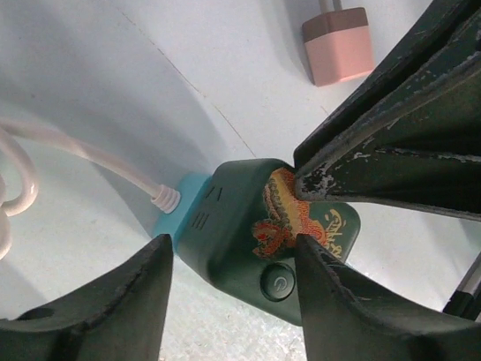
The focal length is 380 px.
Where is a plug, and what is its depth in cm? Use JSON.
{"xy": [336, 35], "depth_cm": 24.2}
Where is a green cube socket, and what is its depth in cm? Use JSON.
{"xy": [248, 217], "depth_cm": 14.7}
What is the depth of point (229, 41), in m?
0.235
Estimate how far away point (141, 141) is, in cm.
21.2
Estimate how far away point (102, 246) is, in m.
0.204
